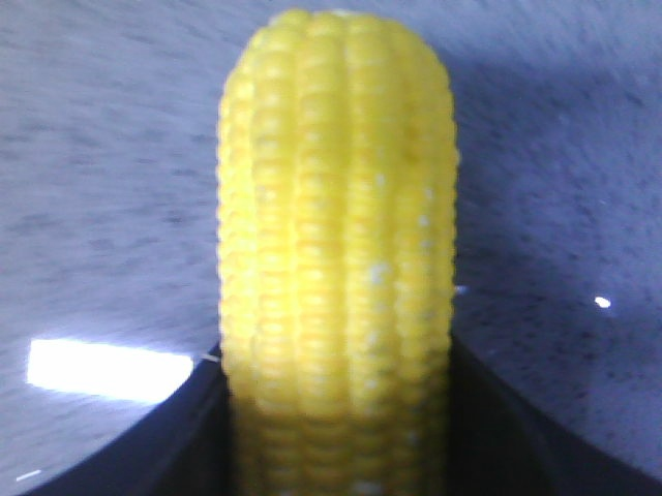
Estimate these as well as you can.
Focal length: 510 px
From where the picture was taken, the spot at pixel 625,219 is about 6.6 in away.
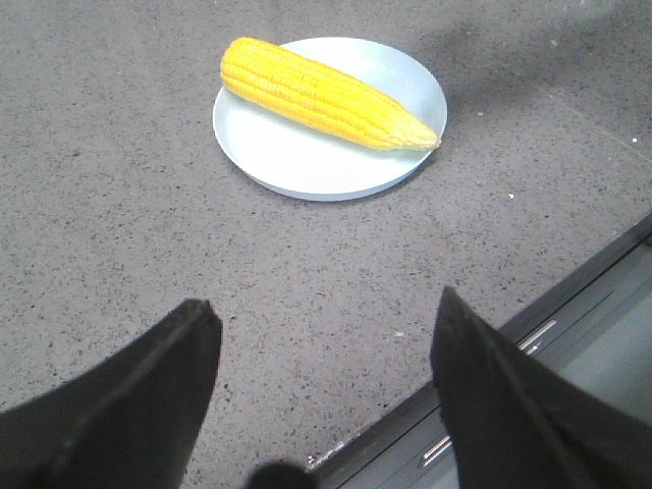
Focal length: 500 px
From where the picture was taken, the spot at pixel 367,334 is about 11.7 in away.
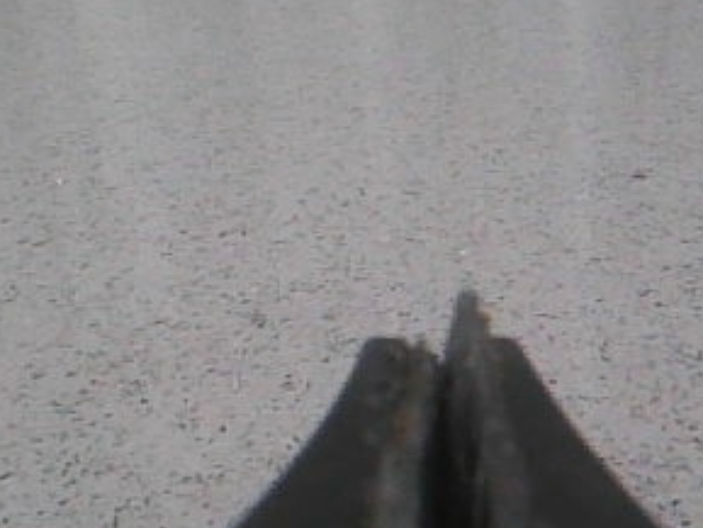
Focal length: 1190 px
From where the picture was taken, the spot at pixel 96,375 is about 12.7 in away.
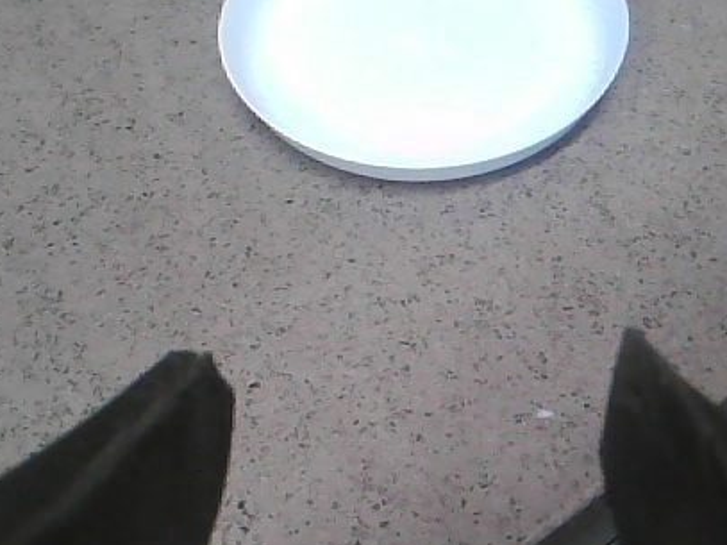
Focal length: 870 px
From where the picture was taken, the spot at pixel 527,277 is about 12.9 in away.
